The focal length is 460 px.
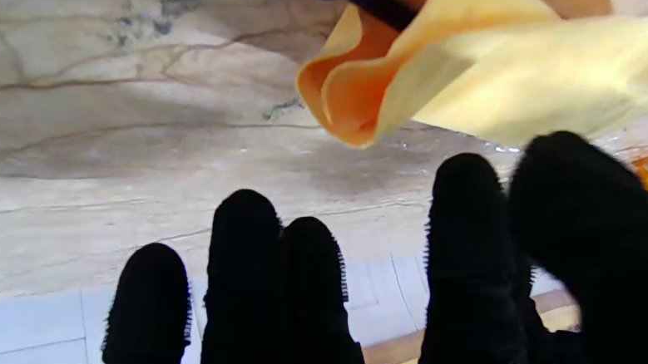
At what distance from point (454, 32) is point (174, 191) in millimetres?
142

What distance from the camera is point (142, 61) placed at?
0.11m

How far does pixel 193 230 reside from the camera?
269 millimetres

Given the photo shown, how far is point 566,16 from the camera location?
131mm

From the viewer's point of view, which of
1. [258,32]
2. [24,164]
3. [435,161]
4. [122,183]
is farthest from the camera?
[435,161]

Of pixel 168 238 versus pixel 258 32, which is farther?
pixel 168 238

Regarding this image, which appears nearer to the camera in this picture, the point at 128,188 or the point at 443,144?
the point at 128,188

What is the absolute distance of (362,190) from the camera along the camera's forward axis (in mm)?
260

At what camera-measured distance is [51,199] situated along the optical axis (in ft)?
0.59

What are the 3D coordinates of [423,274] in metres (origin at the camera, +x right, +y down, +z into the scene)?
(0.149, 0.139, 0.666)

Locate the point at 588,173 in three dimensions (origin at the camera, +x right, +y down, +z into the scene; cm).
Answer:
(4.3, -0.1, 7.4)

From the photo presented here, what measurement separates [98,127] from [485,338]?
12.3 cm

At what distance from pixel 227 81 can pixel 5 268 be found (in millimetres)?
223

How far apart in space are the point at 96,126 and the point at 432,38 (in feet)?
0.33

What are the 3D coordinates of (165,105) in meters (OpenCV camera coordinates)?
(-0.046, -0.022, 0.135)

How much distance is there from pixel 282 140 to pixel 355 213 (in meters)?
0.14

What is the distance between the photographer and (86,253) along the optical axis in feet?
0.87

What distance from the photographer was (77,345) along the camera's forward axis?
376 millimetres

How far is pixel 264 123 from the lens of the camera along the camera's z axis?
0.16 m

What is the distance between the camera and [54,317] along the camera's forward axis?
14.70 inches

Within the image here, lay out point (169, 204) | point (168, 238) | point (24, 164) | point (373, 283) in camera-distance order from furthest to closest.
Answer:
point (373, 283), point (168, 238), point (169, 204), point (24, 164)
